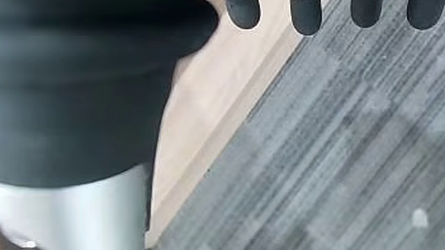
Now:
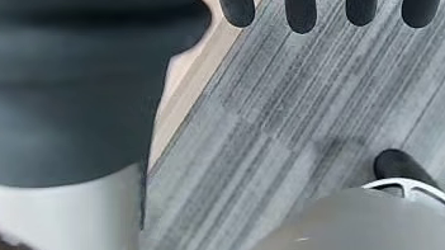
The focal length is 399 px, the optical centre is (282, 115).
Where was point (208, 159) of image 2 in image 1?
[306, 103]
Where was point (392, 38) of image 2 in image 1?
out of view
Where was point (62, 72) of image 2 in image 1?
on the gripper
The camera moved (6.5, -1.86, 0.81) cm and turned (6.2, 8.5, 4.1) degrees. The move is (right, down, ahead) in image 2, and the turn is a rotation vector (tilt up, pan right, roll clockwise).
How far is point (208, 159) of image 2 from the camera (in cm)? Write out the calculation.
Match in image 1: (306, 103)
Lens distortion: small
With the camera's turn undone = (306, 103) rotated by (-6.2, -8.5, -4.1) degrees = (247, 147)
Parallax in x = 247 - 208 = 39 px
Pixels from centre = 247 - 282 = -35 px
Depth = (focal length * move right - pixels from centre * move ahead) / parallax = (399 * 6.5 - (-35) * 0.81) / 39 = (2593.5 - (-28.35)) / 39 = 2621.85 / 39 = 67.2 cm
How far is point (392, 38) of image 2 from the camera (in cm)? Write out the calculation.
Match in image 1: out of view, so can't triangulate
Depth ≈ 65.4 cm
